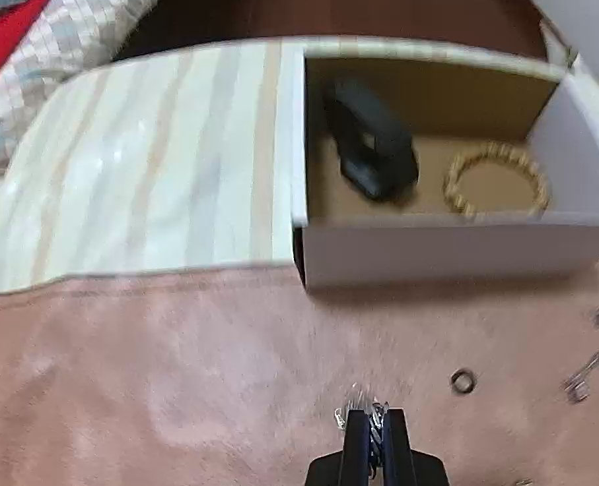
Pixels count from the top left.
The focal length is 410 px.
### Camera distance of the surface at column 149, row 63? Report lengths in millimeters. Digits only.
331

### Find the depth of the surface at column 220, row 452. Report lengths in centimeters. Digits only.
18.0

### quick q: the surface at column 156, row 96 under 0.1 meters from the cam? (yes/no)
no

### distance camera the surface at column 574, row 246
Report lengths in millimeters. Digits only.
181

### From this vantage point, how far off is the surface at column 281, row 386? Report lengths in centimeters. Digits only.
19.5

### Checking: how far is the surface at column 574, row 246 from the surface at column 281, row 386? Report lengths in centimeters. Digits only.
17.3

